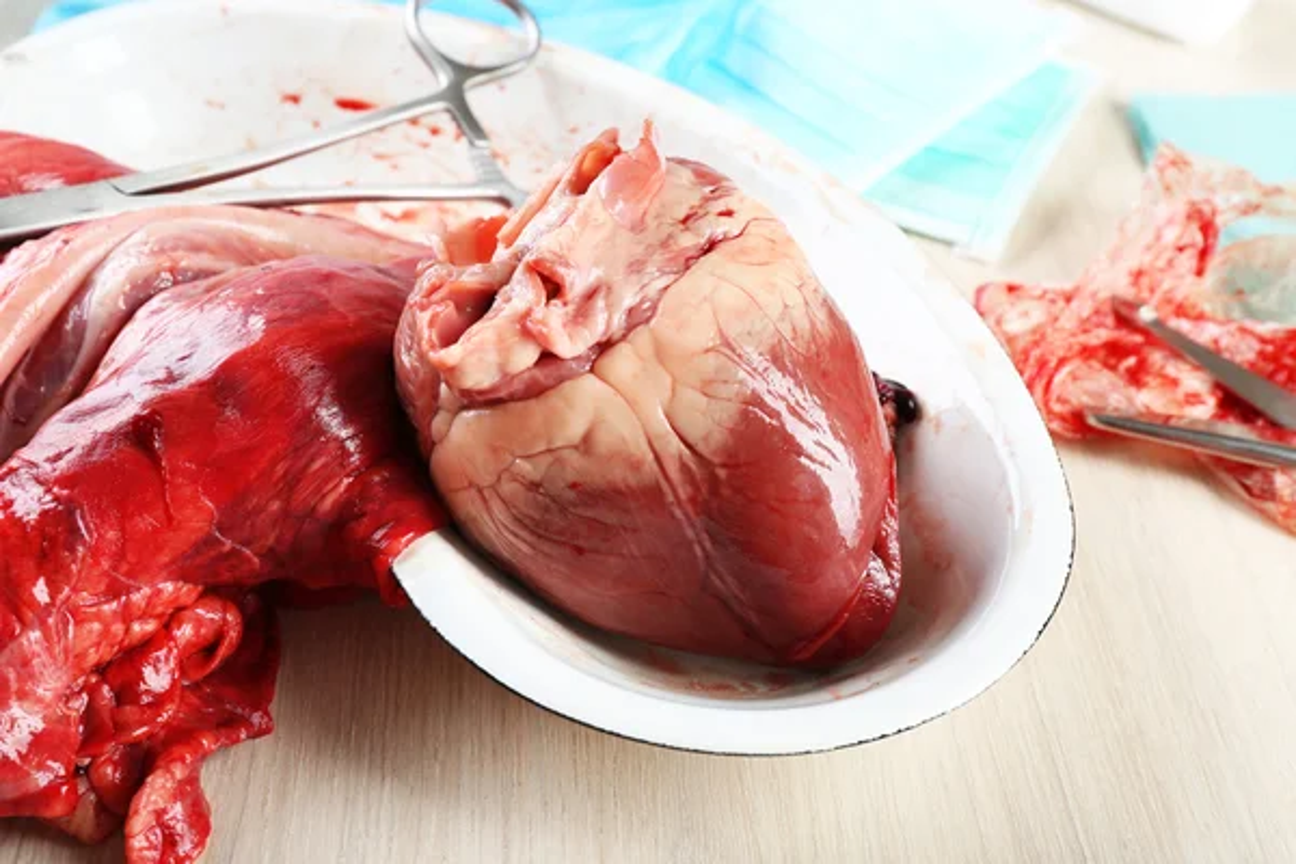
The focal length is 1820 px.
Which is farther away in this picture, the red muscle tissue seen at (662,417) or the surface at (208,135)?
The surface at (208,135).
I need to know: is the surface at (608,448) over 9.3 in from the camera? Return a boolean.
True
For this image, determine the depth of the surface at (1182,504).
Approximately 20.0 in.
